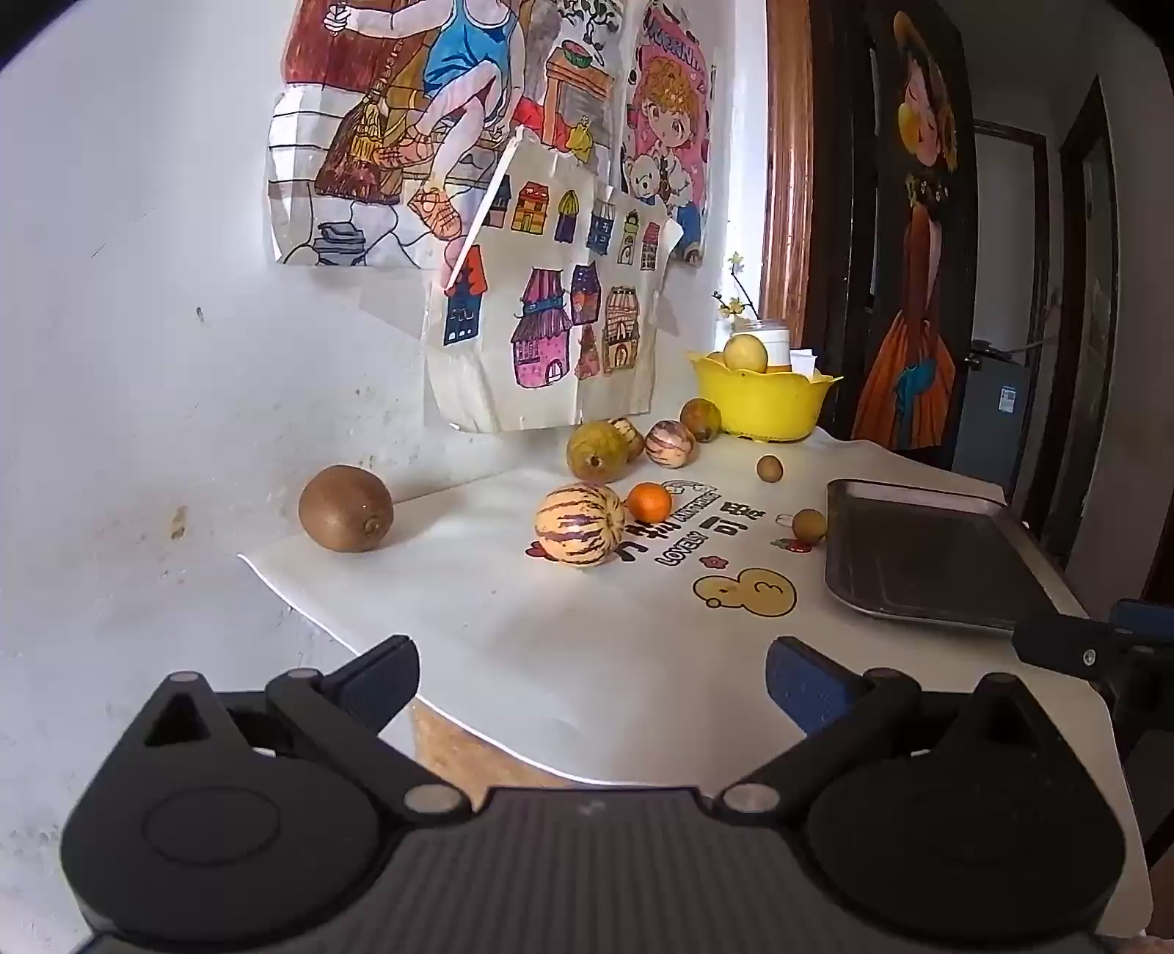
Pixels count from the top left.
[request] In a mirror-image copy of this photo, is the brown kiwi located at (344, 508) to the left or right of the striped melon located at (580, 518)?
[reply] right
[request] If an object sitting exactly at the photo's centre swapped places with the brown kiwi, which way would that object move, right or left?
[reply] left
